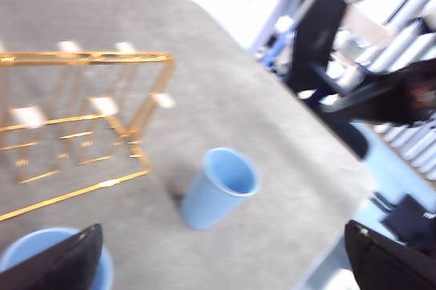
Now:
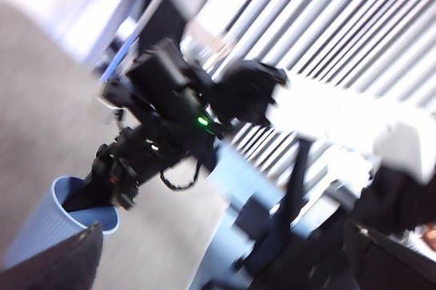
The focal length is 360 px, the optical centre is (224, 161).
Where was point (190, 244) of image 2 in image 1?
[334, 214]
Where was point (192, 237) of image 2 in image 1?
[337, 208]
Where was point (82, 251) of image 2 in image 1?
on the gripper
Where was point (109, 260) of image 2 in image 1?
[261, 210]
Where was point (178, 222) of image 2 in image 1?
[323, 192]
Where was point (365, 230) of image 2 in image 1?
on the gripper
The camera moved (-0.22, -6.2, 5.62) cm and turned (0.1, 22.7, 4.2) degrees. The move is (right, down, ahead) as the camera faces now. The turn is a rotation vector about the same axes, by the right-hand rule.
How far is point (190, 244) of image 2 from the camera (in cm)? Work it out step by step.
In image 1: (334, 214)
Lens distortion: small
Without the rotation = (334, 214) rotated by (-0.1, -22.7, -4.2) degrees = (192, 210)
Shift in y = 210 - 244 = -34 px
Pixels from centre = 210 - 161 = 49 px
Depth = (focal length * move down - pixels from centre * move ahead) / shift = (360 * (-6.2) - 49 * 5.62) / (-34) = (-2232 - 275.38) / (-34) = -2507.38 / (-34) = 73.7 cm
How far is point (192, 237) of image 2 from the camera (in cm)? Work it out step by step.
In image 1: (337, 208)
Lens distortion: small
Without the rotation = (337, 208) rotated by (-0.1, -22.7, -4.2) degrees = (194, 204)
Shift in y = 204 - 237 = -33 px
Pixels from centre = 204 - 161 = 43 px
Depth = (focal length * move down - pixels from centre * move ahead) / shift = (360 * (-6.2) - 43 * 5.62) / (-33) = (-2232 - 241.66) / (-33) = -2473.66 / (-33) = 75.0 cm
